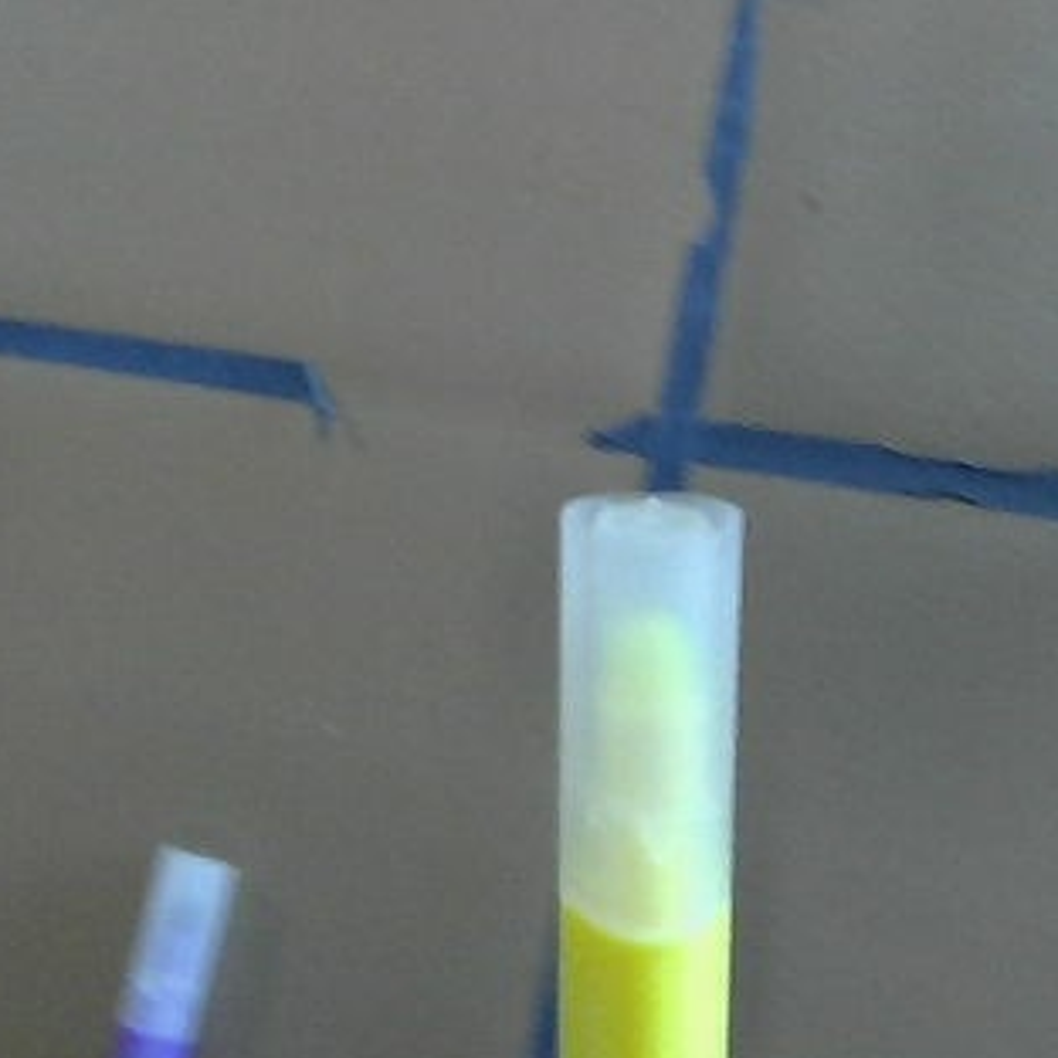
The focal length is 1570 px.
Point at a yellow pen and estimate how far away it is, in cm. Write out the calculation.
Position in the image: (645, 561)
Edge pixels: (562, 842), (732, 843)
Size in pixels = sqrt((732 - 562)^2 + (843 - 842)^2) = 170 px
True size ≈ 1.5 cm
Distance = focal length * true size / size in pixels = 1570 * 1.5 / 170 = 13.9 cm
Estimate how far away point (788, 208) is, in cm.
34.8
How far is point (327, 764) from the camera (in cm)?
34.1
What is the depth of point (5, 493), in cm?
38.9
